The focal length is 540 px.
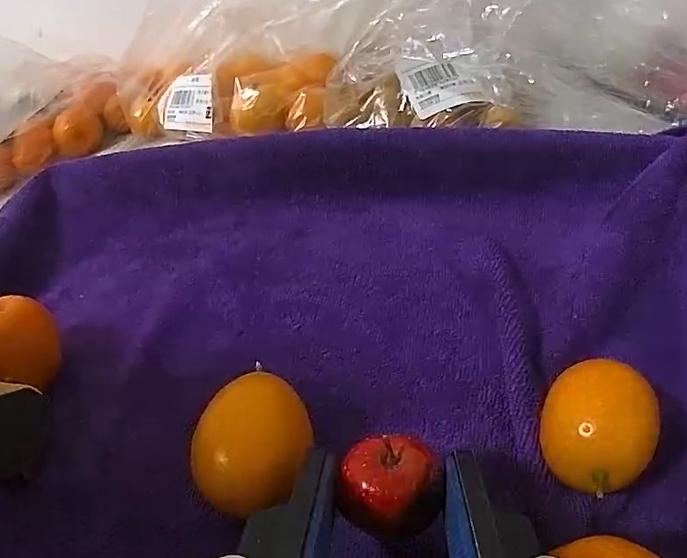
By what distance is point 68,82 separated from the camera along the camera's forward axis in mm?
362

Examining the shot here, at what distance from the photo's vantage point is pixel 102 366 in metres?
0.192

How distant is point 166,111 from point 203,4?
0.075 m

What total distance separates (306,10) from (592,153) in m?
0.197

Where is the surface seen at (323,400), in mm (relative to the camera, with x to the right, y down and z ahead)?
(-6, 37, 161)

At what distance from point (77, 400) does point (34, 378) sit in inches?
0.72

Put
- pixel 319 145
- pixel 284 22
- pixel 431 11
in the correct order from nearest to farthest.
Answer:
pixel 319 145 < pixel 431 11 < pixel 284 22

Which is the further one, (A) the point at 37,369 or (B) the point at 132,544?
(A) the point at 37,369

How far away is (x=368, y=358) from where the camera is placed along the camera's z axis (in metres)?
0.171

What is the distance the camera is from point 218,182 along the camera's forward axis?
0.247 metres

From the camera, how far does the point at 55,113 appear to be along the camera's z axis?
36.6cm

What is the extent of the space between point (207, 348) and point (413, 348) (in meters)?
0.073

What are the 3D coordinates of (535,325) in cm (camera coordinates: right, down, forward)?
(6.0, 1.4, 16.3)

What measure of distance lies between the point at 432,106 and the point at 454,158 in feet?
0.185

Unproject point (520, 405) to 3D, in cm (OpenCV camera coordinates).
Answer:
(4.9, 3.5, 14.2)

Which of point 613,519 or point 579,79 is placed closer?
point 613,519

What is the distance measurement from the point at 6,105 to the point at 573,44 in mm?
360

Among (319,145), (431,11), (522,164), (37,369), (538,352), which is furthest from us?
(431,11)

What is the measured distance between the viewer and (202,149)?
0.807 ft

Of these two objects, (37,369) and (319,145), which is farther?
(319,145)

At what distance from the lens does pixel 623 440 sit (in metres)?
0.107

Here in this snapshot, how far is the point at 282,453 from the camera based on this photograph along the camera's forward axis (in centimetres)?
12.5

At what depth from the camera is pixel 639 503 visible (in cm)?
11.4
